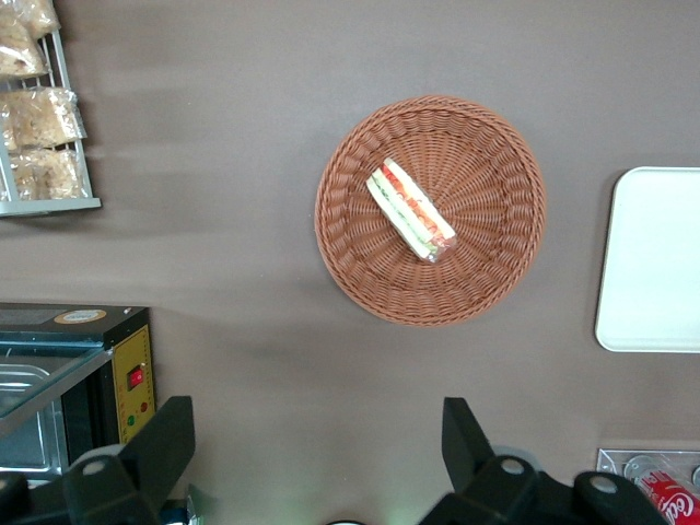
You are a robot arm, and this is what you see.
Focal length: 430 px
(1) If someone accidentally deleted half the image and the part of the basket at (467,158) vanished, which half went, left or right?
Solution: right
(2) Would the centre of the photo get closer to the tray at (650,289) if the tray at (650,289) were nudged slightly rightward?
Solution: no
